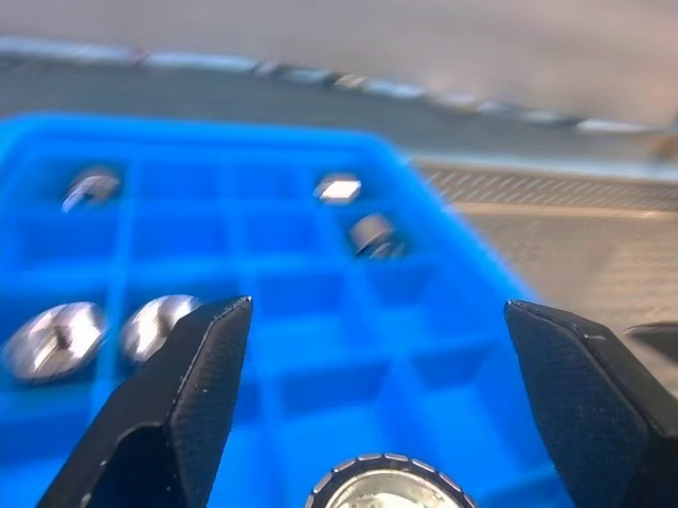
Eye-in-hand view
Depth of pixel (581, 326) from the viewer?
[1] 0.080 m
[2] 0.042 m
1
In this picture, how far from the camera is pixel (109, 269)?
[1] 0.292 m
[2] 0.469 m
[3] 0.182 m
3
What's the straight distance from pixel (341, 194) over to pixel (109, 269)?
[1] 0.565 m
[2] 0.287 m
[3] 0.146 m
3
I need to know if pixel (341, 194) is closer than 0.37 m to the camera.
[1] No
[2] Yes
2
